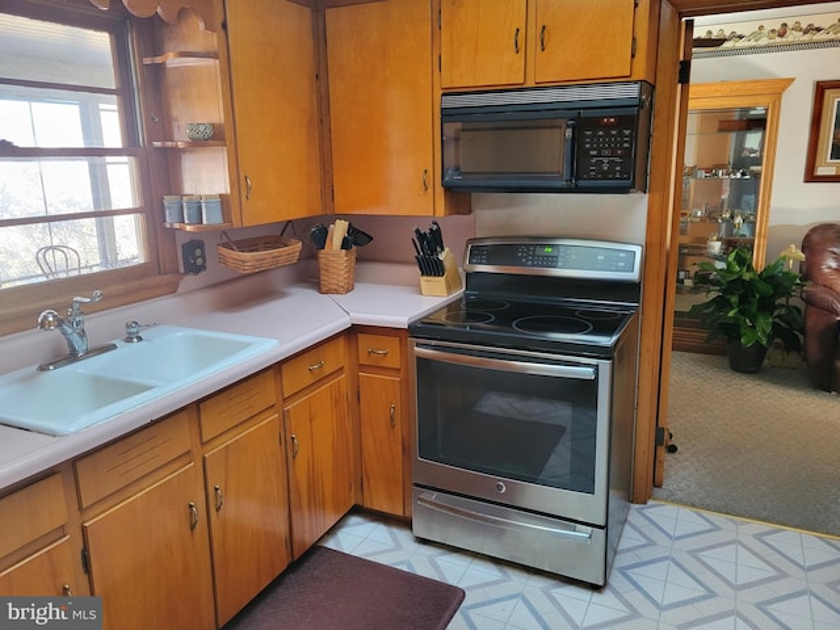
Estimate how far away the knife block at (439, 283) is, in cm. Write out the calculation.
Edges: (447, 247), (447, 296)
Physical size across the view: about 20.4 cm
Size in the image = 296 - 247 = 49 px
Focal length: about 650 px
Distance = focal length * physical size / size in the image = 650 * 20.4 / 49 = 270.6 cm
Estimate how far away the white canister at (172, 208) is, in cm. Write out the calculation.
Edges: (172, 195), (172, 224)
Physical size across the view: about 10.0 cm
Size in the image = 224 - 195 = 29 px
Distance = focal length * physical size / size in the image = 650 * 10.0 / 29 = 224.1 cm
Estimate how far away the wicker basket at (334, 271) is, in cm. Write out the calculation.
Edges: (336, 250), (336, 294)
Physical size across the view: about 18.9 cm
Size in the image = 294 - 250 = 44 px
Distance = focal length * physical size / size in the image = 650 * 18.9 / 44 = 279.2 cm
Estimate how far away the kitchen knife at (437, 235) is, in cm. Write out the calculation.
Edges: (432, 220), (439, 254)
Physical size across the view: about 14.4 cm
Size in the image = sqrt((439 - 432)^2 + (254 - 220)^2) = 35 px
Distance = focal length * physical size / size in the image = 650 * 14.4 / 35 = 267.4 cm
